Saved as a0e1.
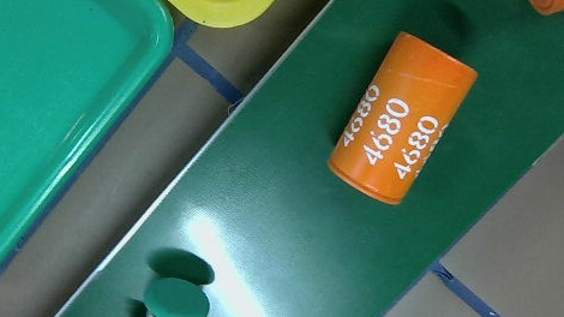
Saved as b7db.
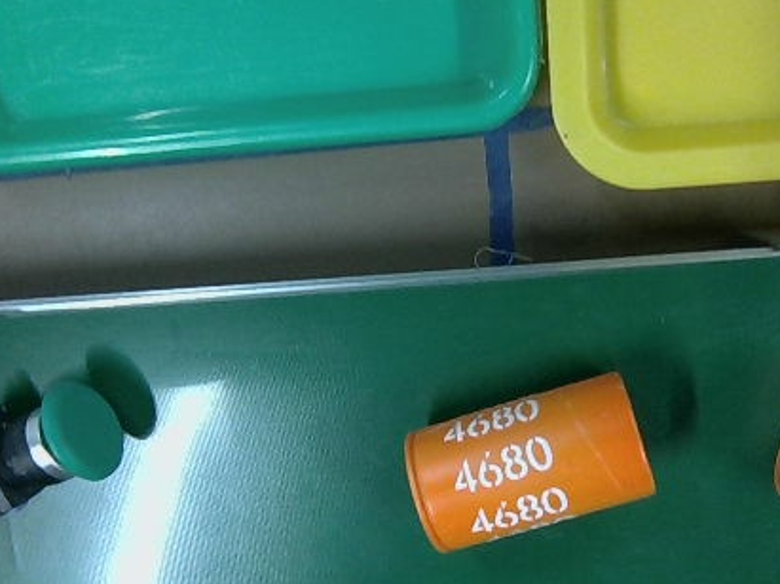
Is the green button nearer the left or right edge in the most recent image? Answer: left
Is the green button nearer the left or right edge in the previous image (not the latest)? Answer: left
